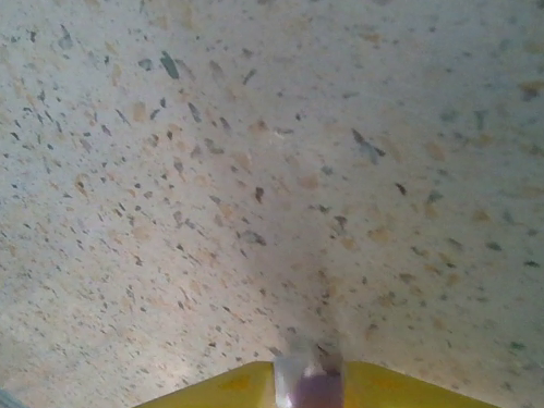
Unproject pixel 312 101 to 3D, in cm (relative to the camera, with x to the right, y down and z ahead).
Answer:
(0.7, -1.7, 7.1)

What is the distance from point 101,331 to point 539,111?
0.154 meters

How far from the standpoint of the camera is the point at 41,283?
0.162 metres

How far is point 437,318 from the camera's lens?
8.0 cm

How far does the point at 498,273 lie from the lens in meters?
0.069

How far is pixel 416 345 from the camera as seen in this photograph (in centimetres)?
8.6

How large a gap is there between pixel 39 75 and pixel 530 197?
0.105 meters

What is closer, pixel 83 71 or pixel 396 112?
pixel 396 112

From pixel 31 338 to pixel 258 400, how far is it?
0.171 m

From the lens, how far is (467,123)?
0.198ft

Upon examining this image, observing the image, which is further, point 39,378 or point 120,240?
point 39,378

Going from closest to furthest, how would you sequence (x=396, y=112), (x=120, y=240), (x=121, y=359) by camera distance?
(x=396, y=112), (x=120, y=240), (x=121, y=359)

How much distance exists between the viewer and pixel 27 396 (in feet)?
0.847

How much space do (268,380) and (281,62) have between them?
0.189 feet

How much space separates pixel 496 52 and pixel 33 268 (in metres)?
0.162

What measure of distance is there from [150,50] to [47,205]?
0.234 feet

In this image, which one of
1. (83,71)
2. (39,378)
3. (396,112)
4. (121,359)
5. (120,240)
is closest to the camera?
(396,112)

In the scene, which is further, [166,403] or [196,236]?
[196,236]

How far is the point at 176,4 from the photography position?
7.5cm

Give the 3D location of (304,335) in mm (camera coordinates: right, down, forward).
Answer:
(8, 32, 102)

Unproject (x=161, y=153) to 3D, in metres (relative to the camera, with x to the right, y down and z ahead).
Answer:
(-0.024, -0.011, 0.096)

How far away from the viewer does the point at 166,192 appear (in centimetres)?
10.1

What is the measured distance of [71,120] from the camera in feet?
0.346
